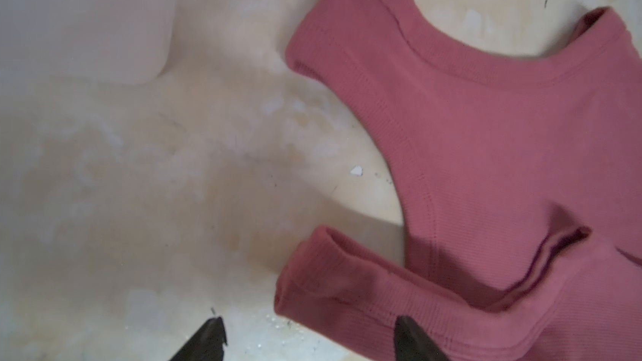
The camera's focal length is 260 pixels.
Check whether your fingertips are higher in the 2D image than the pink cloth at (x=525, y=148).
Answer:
No.
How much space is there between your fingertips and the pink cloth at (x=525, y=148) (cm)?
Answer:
~17.7 centimeters.
